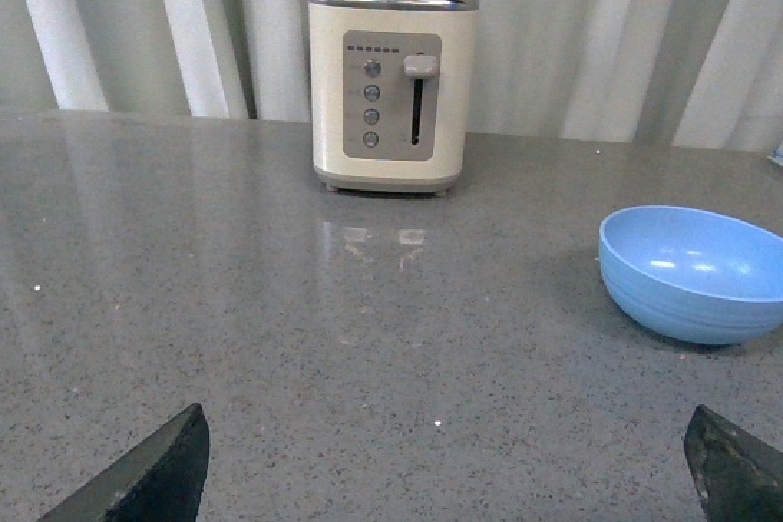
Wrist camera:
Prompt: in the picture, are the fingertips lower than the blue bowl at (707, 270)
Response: yes

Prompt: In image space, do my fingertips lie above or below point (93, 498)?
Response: above

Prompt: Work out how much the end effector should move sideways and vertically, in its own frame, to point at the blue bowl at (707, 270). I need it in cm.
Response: 23.1 centimetres to the right, 12.1 centimetres down

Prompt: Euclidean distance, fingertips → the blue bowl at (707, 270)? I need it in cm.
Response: approx 40.1 centimetres

